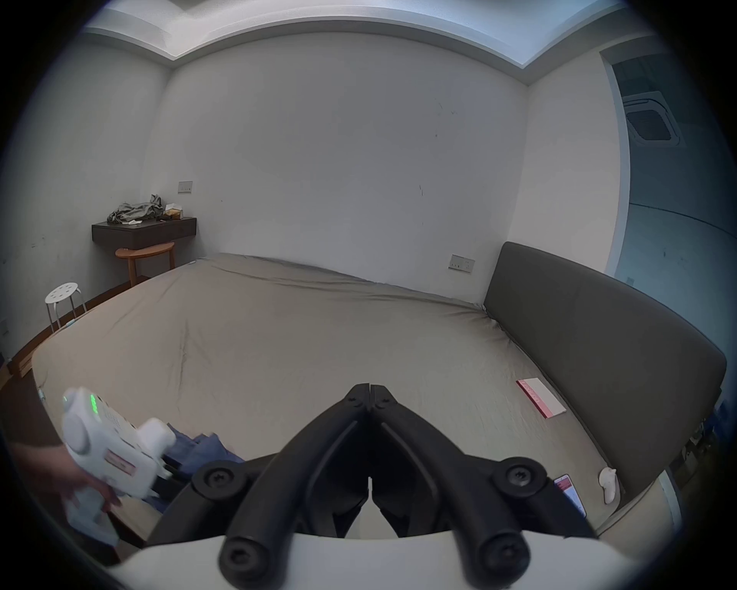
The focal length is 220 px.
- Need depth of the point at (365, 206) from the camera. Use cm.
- In this image, the depth of the point at (365, 206) is roughly 127.8 centimetres.
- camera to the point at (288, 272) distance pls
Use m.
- Relative to the camera, the point at (288, 272) sits at a depth of 1.242 metres.
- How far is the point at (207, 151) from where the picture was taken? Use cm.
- Seen from the camera, the point at (207, 151) lies at a depth of 111.7 centimetres.
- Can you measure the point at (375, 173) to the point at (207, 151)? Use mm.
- A straight line from the point at (375, 173) to the point at (207, 151) would be 1314 millimetres long.
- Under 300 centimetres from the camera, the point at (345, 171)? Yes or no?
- yes
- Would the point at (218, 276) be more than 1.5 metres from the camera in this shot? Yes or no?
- no
